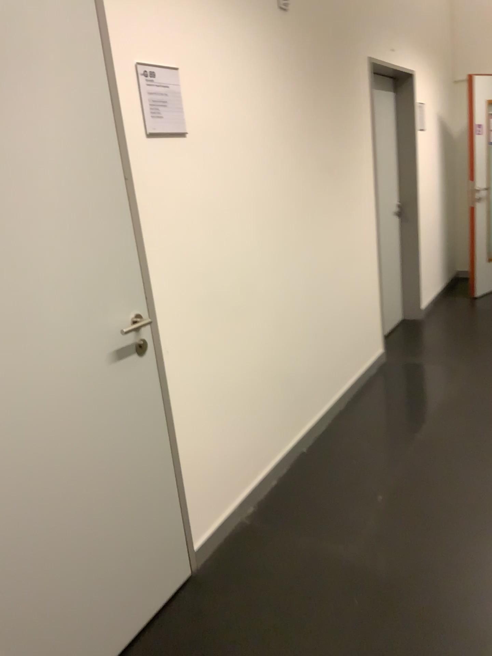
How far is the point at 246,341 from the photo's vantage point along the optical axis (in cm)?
240

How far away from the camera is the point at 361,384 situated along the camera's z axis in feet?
11.6

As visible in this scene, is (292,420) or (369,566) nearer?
(369,566)

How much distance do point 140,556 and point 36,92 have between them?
4.74 feet

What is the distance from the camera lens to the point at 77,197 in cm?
153

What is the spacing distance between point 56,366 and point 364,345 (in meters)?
2.61

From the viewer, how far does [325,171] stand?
9.96 ft

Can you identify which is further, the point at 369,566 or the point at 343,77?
the point at 343,77

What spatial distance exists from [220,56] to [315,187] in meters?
0.98

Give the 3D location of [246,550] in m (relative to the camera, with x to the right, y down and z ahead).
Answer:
(0.00, 0.90, 2.14)

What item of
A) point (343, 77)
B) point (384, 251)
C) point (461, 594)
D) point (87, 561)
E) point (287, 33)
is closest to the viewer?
point (87, 561)

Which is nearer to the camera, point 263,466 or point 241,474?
point 241,474

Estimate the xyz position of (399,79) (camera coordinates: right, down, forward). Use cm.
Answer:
(126, -196, 448)

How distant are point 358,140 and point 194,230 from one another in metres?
1.88

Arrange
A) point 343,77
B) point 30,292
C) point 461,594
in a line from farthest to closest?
point 343,77 → point 461,594 → point 30,292

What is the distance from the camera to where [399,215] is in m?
4.58

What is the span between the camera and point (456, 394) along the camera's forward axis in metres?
3.25

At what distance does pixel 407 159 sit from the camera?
4637mm

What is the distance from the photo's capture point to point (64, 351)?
1516mm

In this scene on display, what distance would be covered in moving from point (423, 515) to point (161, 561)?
1051 mm

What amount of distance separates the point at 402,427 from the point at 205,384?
1.31 m

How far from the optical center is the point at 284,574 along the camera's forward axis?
1.99 metres

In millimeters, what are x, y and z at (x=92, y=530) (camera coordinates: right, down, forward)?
(-453, 622, 1632)
